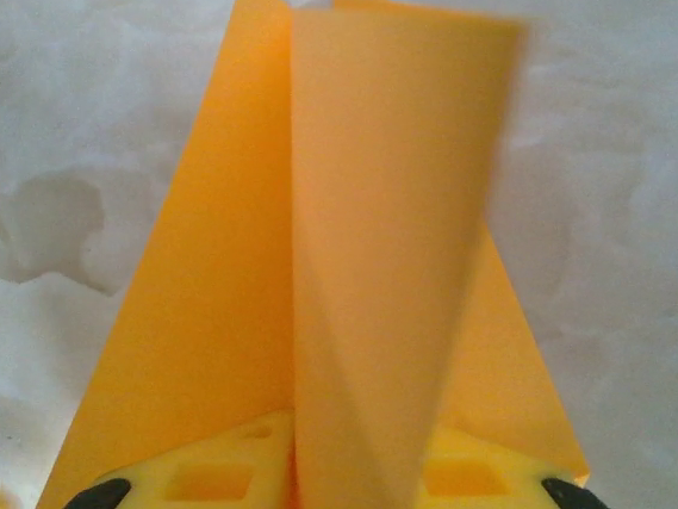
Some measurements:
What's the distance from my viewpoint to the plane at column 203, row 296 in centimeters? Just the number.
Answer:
8.5
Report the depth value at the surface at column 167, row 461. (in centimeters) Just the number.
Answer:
6.8
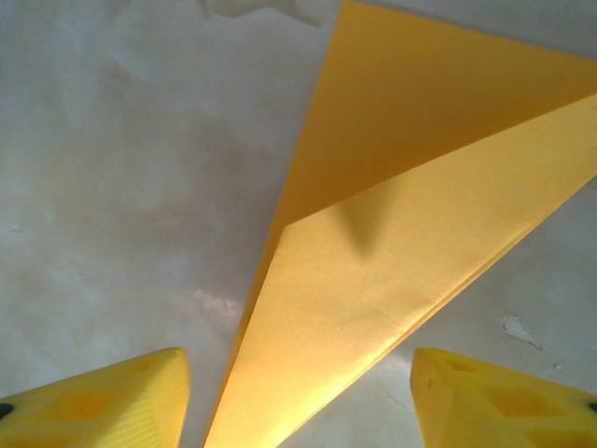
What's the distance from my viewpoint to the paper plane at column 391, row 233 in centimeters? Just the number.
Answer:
10.5
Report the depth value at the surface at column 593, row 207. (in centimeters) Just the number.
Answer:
9.6
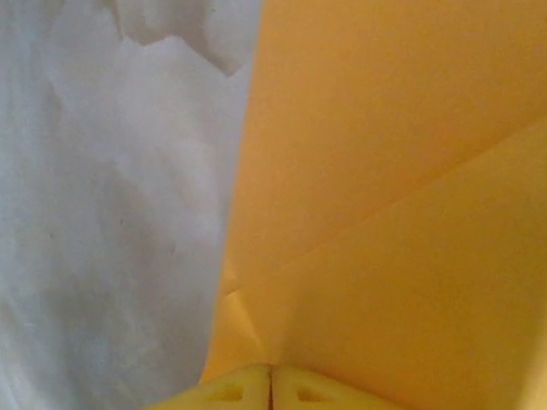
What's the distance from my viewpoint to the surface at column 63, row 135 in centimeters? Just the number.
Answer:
14.2
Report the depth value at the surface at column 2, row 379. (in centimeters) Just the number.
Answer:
20.8
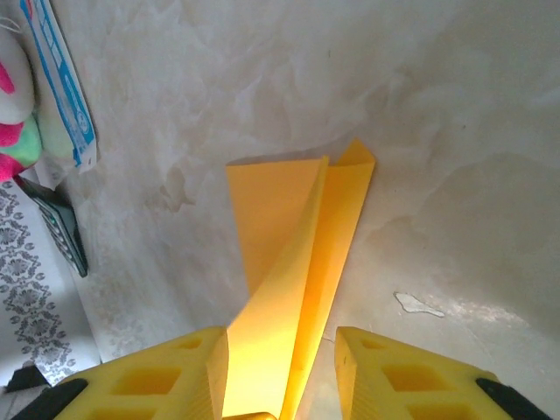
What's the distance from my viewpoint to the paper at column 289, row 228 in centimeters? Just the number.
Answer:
14.9
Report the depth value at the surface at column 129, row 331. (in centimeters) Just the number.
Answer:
42.4
